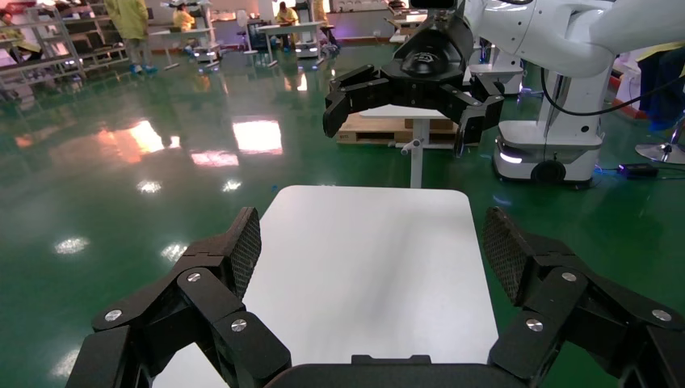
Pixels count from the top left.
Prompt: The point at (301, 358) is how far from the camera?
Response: 61.6 cm

